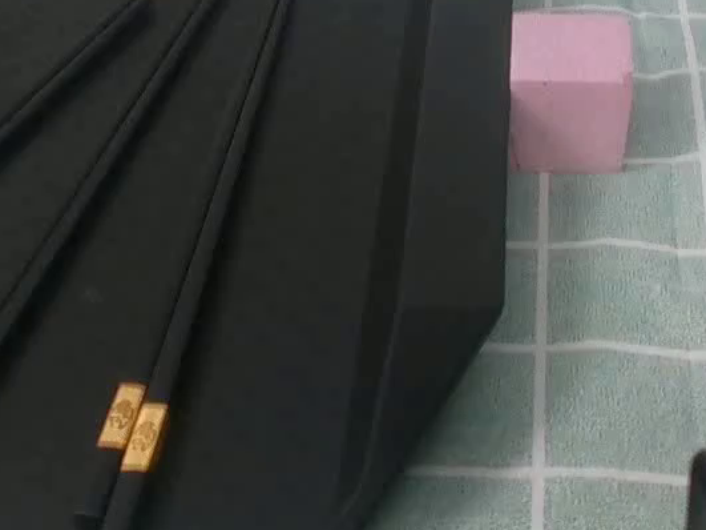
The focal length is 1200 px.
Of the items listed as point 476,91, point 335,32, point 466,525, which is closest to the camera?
point 466,525

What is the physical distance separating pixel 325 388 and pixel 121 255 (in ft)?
0.27

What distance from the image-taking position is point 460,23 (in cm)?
37.0

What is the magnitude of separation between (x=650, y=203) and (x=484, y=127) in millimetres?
58

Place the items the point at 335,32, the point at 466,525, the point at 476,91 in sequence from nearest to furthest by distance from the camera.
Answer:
the point at 466,525 → the point at 476,91 → the point at 335,32

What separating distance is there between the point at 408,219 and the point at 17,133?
6.13 inches

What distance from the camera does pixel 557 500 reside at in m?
0.28

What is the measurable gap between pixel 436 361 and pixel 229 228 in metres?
0.10

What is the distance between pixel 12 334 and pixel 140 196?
6.3 centimetres

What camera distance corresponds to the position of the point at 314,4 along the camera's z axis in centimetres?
44.5

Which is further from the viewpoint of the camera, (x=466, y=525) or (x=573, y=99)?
(x=573, y=99)

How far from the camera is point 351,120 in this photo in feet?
1.28

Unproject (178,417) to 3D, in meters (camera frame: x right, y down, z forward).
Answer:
(-0.044, 0.039, 0.308)

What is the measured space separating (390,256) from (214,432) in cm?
6.5

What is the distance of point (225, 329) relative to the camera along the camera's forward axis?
32.8 centimetres

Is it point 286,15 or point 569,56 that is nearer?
point 569,56

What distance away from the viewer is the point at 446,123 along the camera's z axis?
13.14 inches

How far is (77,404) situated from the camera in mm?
313

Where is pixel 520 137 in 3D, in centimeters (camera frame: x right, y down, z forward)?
(5.0, -3.8, 35.7)

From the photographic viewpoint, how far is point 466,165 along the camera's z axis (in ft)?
1.05

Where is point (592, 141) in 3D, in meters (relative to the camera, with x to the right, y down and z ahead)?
(0.071, -0.036, 0.354)

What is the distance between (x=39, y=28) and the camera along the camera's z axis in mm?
446
